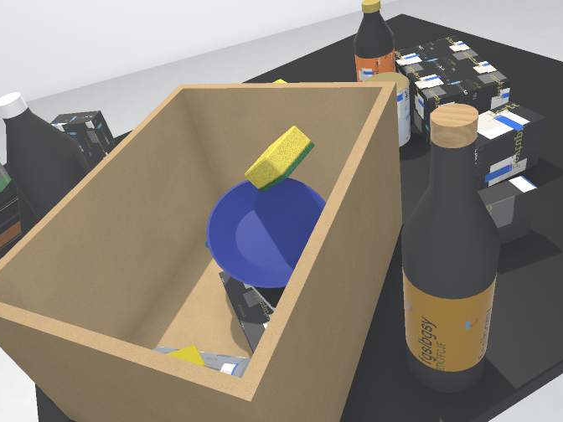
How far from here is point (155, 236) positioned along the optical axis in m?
0.64

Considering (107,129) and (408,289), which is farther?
(107,129)

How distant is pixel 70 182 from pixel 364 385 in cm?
40.7

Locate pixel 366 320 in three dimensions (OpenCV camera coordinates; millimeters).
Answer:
(96, 125, 558)

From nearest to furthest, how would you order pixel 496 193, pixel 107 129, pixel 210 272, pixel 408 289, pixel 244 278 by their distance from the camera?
pixel 408 289
pixel 244 278
pixel 496 193
pixel 210 272
pixel 107 129

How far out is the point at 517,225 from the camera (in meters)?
0.62

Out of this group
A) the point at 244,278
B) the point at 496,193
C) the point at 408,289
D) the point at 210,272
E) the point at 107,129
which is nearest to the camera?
the point at 408,289

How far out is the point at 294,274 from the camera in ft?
1.19

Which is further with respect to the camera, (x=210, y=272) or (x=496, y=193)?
(x=210, y=272)

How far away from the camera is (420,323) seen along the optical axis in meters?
0.45

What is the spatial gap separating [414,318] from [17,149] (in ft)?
1.51

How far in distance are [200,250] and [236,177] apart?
12.5cm

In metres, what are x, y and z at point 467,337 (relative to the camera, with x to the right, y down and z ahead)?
(0.164, 0.113, 0.442)

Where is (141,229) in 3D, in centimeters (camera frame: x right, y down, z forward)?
(-18.2, 2.4, 61.4)

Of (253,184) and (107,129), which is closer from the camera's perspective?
(253,184)

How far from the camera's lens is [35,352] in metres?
0.42

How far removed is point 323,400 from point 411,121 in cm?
59.1

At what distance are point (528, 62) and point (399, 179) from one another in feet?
1.69

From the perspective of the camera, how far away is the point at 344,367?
1.614ft

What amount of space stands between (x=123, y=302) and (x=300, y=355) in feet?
1.04

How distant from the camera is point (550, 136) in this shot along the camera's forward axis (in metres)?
0.78

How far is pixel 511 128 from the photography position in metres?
0.68

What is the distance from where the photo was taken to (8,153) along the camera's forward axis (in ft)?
1.75
